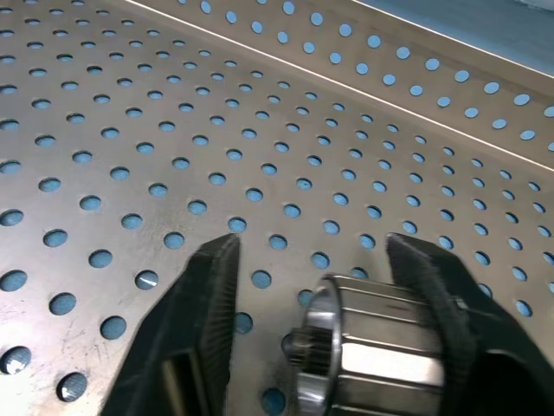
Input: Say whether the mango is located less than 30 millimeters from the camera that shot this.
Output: mango not visible
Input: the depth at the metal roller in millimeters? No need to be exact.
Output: 68
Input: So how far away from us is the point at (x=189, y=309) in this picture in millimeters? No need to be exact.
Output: 67
